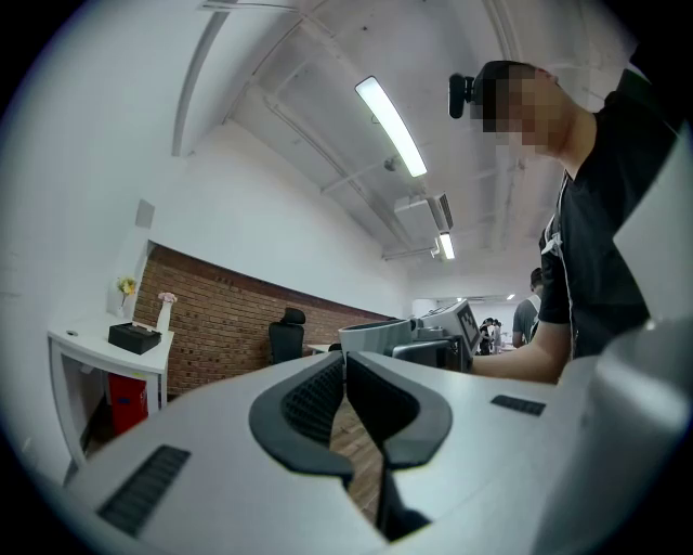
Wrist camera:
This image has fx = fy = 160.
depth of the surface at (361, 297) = 2.93 metres
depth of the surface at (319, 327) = 2.29 metres
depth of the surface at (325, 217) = 2.35 metres
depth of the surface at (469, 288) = 3.60 metres
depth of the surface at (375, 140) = 1.62 metres
